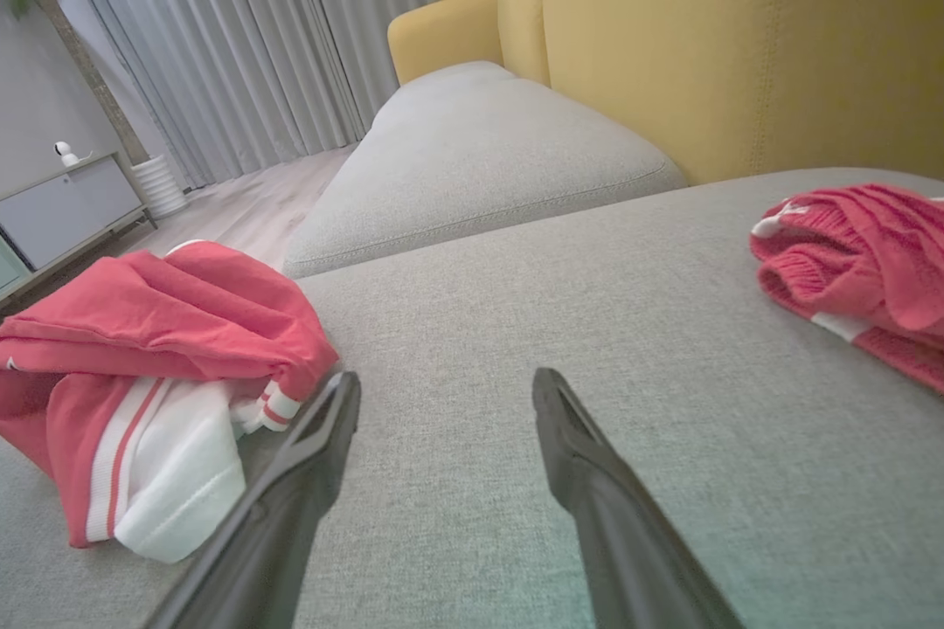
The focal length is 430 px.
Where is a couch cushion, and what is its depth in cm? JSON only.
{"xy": [484, 155], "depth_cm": 61.4}
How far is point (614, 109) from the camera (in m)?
0.799
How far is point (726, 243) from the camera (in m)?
0.262
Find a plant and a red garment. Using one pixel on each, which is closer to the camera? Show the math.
Plant: at (135, 149), depth ≈ 284.1 cm
Red garment: at (197, 315), depth ≈ 19.8 cm
Compare the depths: 19.8 < 284.1
Closer to the camera: red garment
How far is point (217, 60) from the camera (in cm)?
311.0
